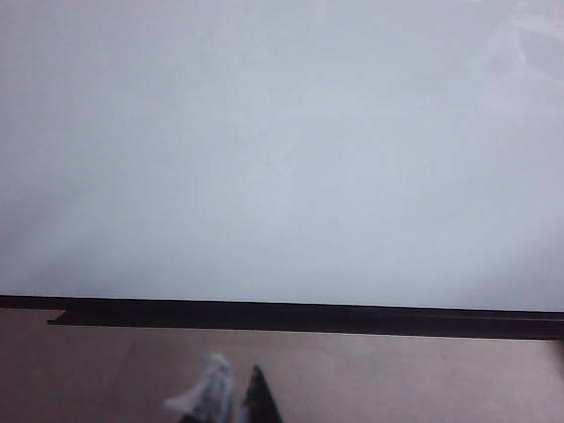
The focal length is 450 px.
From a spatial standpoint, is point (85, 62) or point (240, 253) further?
point (240, 253)

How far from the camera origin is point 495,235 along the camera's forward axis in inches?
17.25

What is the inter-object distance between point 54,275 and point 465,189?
0.43m

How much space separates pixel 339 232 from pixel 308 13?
0.20 metres

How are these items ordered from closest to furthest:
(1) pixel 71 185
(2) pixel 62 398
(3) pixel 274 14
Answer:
1. (3) pixel 274 14
2. (1) pixel 71 185
3. (2) pixel 62 398

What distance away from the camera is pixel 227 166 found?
0.43m

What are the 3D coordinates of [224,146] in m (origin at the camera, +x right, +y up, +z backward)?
(-0.054, 0.060, -0.421)

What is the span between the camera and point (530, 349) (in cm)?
136.2

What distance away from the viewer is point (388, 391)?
4.076ft

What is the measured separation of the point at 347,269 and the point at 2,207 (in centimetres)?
35.6

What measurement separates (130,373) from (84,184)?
1.177 ft

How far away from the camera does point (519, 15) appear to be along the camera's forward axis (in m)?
0.35

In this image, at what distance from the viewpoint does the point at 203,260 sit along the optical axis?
0.48 metres

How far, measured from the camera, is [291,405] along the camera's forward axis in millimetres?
1213

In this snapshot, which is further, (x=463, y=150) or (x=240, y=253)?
(x=240, y=253)

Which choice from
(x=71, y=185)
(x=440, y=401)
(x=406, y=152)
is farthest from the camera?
(x=440, y=401)

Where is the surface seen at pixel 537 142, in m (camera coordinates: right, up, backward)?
(0.220, 0.059, -0.394)

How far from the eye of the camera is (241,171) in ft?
1.41

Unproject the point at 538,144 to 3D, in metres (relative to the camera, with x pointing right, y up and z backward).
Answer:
(0.222, 0.058, -0.394)

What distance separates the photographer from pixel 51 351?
2.381 feet

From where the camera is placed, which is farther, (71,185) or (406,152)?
(71,185)

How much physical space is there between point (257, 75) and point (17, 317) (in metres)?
0.63

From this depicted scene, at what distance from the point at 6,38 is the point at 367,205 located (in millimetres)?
351
